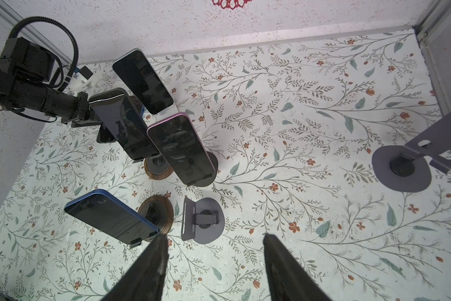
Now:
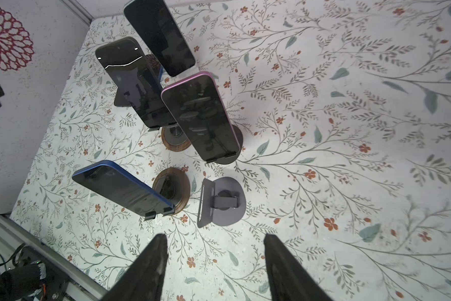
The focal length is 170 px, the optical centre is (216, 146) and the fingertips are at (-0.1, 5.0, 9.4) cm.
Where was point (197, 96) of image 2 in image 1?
[177, 131]
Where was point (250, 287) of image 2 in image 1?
[234, 299]
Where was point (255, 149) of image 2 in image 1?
[229, 171]
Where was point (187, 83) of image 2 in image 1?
[168, 121]
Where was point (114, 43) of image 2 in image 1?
[105, 93]
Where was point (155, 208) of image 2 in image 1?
[140, 235]
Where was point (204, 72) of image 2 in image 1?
[181, 113]
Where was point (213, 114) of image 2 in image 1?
[191, 144]
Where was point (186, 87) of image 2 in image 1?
[167, 124]
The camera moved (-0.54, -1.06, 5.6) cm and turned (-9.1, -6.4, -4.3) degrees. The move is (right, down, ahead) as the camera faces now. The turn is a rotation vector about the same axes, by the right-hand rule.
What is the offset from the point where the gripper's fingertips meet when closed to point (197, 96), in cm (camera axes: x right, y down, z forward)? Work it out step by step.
Same point in image 1: (177, 131)
Lens distortion: small
Without the rotation = (177, 131) rotated by (9.1, 6.4, 4.3) degrees = (198, 101)
Shift in y = 101 − 96 = 5 px, too small to triangulate
Depth by eye ≈ 21.7 cm
Right of the camera ≈ -2.3 cm
Down from the camera ≈ -5.9 cm
Offset = (right, down, depth) − fingertips = (-2.3, -5.9, 21.7) − (-0.1, 5.0, 9.4) = (-2.2, -10.9, 12.3) cm
Would the fingertips close on that exact spot? no
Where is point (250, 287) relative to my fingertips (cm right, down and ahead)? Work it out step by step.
Same point in image 1: (234, 299)
Lens distortion: small
Without the rotation = (234, 299) rotated by (9.1, 6.4, 4.3) degrees = (241, 259)
Shift in y = 259 − 287 = -28 px
Pixels from centre = 259 − 146 = 113 px
Depth = (focal length × move down − pixels from centre × move ahead) ÷ shift = (170 × (-1.06) − 113 × 5.6) ÷ (-28) = (-180.2 − 632.8) ÷ (-28) = -813 ÷ (-28) = 29.0 cm
Right of the camera ≈ 5.9 cm
Down from the camera ≈ 22.6 cm
Offset = (right, down, depth) − fingertips = (5.9, 22.6, 29.0) − (-0.1, 5.0, 9.4) = (6.0, 17.6, 19.6) cm
Would the fingertips close on that exact spot? no
